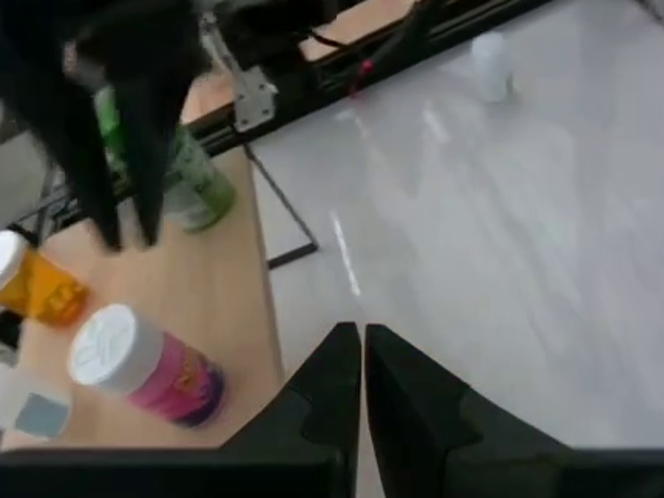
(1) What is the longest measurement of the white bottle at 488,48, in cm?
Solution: 7 centimeters
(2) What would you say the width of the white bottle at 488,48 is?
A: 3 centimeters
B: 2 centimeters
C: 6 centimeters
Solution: A
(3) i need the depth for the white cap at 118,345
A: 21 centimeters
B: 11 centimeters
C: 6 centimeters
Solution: A
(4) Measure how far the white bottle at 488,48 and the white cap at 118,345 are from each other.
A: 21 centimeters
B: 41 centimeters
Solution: B
